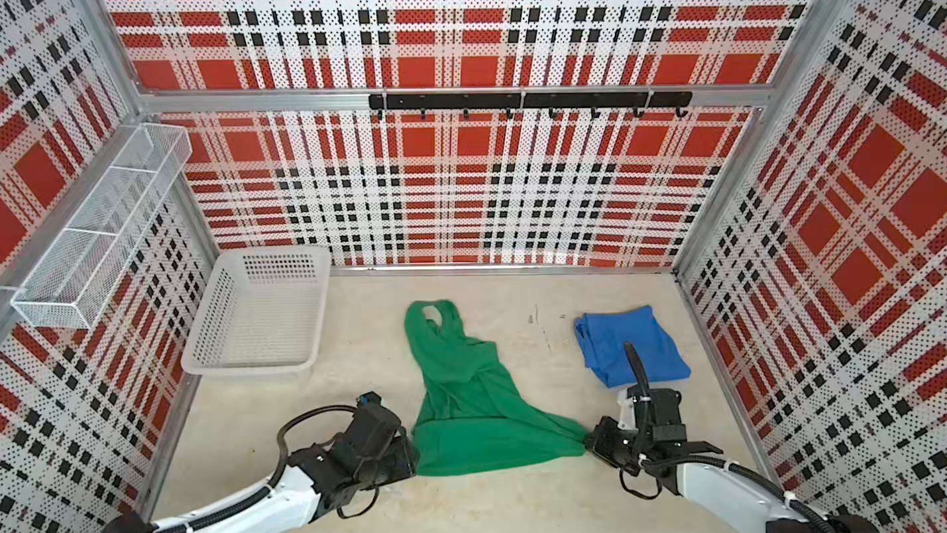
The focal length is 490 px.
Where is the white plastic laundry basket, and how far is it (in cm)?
(260, 311), 115.2 cm
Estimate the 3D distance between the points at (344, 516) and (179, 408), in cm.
55.7
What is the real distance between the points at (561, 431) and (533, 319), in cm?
29.8
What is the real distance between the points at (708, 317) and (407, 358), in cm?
73.9
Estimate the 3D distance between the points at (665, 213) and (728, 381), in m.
0.410
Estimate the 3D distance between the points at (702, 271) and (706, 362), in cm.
26.3
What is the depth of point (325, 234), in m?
1.211
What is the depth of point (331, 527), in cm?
84.1
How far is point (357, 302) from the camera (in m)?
1.168
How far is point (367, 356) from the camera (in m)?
1.071
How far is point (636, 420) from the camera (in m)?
0.747
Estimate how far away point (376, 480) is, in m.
0.715
